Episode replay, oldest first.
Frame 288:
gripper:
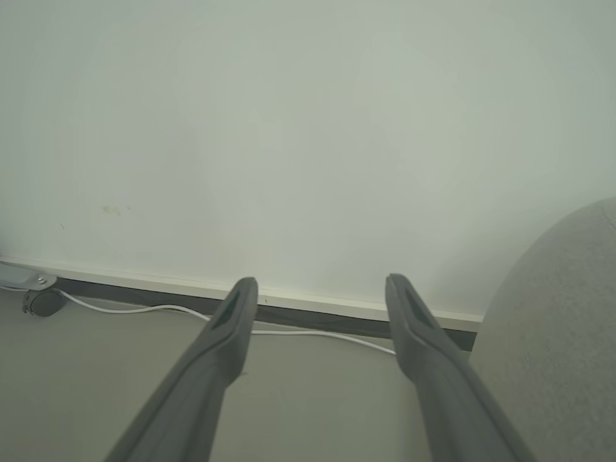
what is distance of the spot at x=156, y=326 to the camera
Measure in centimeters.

58.8 cm

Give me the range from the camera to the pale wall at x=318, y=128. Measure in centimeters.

39.4 cm

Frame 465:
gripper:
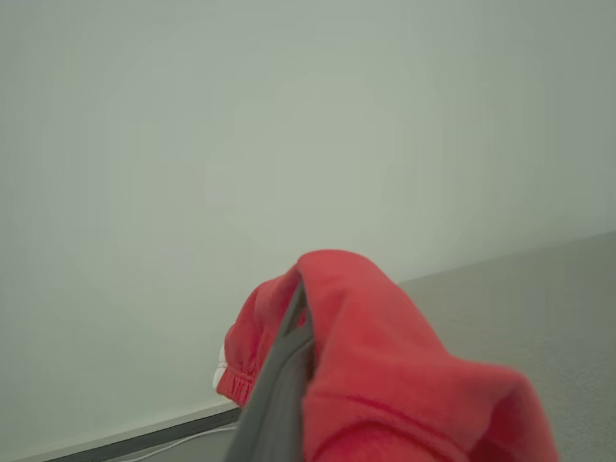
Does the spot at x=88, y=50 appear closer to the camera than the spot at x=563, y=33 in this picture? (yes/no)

yes

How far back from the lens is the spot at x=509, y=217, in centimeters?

83.4 cm

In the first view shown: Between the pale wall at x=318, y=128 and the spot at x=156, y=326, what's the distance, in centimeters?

46.5 cm

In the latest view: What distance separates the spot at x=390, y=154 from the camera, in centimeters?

74.2 cm

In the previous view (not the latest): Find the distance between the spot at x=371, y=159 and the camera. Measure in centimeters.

39.8 cm

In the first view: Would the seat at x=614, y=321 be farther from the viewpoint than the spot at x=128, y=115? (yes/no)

no

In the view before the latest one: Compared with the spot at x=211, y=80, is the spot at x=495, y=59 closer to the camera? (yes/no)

yes

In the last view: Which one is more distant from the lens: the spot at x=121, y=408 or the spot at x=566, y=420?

the spot at x=121, y=408

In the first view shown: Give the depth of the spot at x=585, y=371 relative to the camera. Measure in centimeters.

15.6 cm

